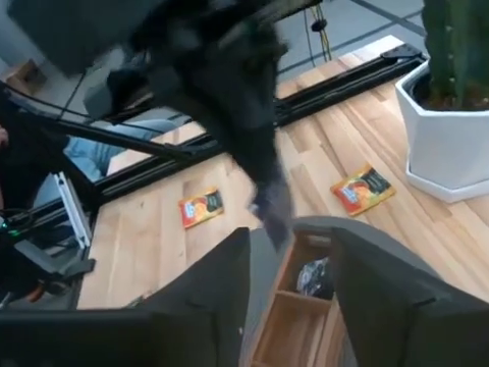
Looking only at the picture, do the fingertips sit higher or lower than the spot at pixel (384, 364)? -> higher
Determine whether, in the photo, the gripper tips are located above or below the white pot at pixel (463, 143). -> below
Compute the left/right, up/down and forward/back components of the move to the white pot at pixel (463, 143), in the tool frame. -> right: 21.0 cm; down: 2.7 cm; forward: 25.8 cm
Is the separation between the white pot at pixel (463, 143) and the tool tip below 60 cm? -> yes
